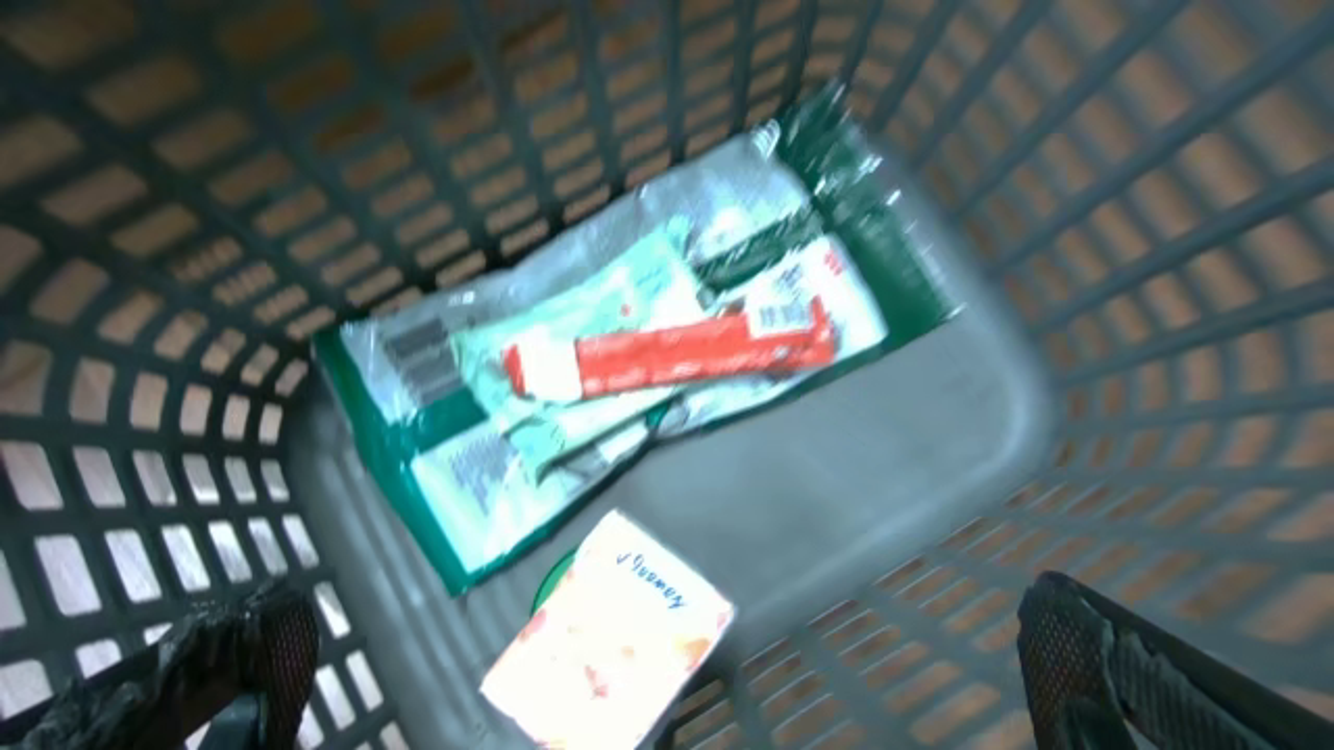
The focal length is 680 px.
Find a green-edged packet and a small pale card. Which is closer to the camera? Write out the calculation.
Green-edged packet: pixel (409, 442), depth ≈ 31.4 cm
Small pale card: pixel (607, 630), depth ≈ 21.9 cm
Compare the depths: 21.9 < 31.4
Answer: small pale card
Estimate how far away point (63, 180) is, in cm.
19.1
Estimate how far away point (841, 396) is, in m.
0.34
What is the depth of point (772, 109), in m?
0.35
